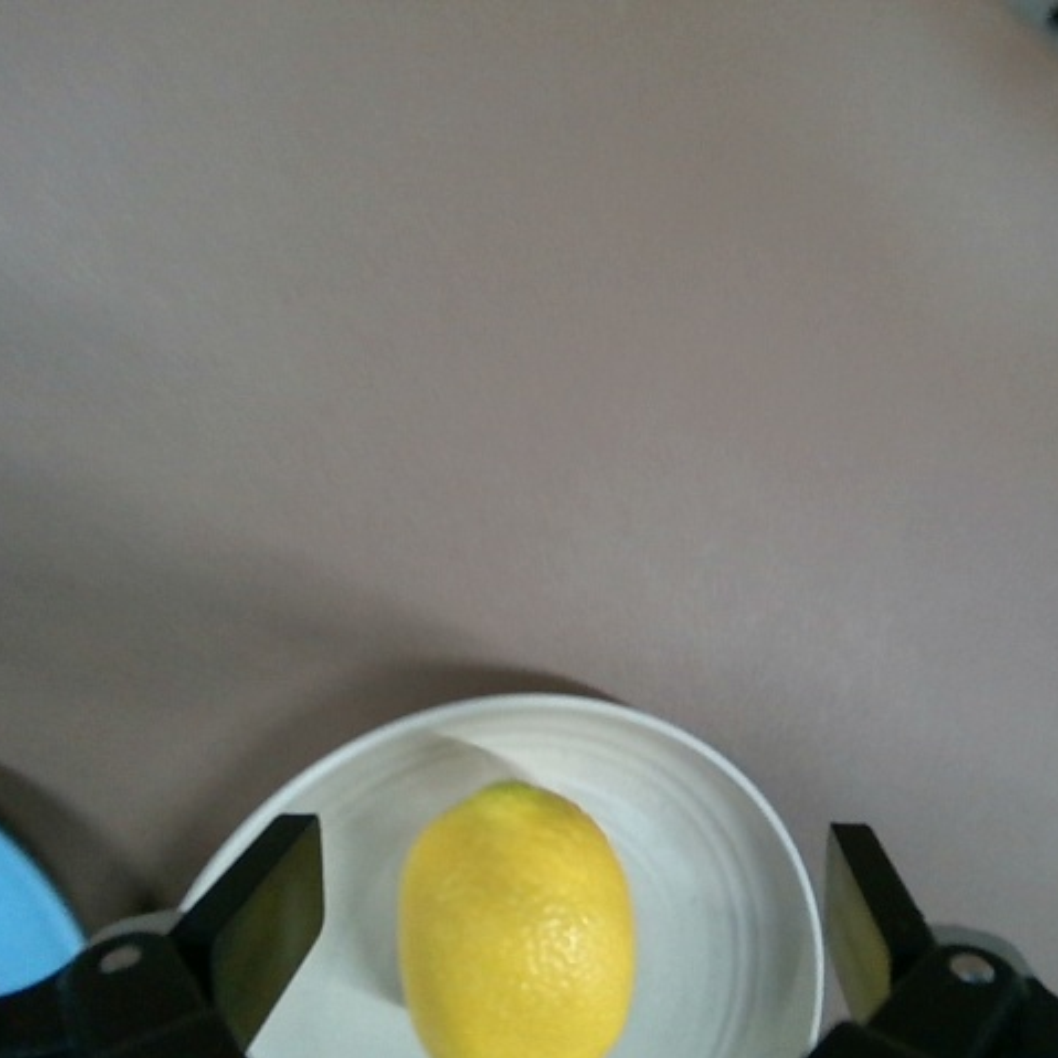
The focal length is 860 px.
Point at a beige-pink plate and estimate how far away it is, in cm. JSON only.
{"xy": [734, 864], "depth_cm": 26.5}
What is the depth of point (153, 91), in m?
0.23
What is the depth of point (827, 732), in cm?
29.5
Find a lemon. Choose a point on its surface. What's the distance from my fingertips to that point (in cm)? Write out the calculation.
Where the fingertips would meet: at (576, 863), depth ≈ 16.4 cm
Lemon: at (520, 919), depth ≈ 19.2 cm
Ahead = object depth − fingertip depth = 19.2 − 16.4 = 2.8 cm
Right of the fingertips ≈ -1.4 cm
Down from the fingertips ≈ 2.4 cm
Straight-line distance = √(ahead² + right² + down²) = √(2.8² + (-1.4)² + 2.4²) = 3.9 cm
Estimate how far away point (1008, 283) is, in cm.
30.9
